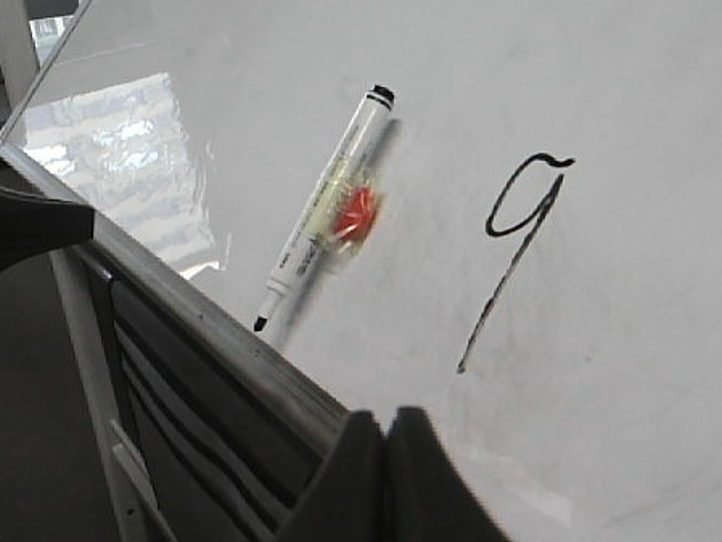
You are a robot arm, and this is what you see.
- Is point column 364, row 119 or is point column 119, row 398 the farther one from the camera?
= point column 119, row 398
- Can you tell if point column 344, row 492 is closer to the camera than point column 462, row 203?
= yes
- Could you estimate how far point column 250, row 301 is from the camera? Use metres.
= 0.440
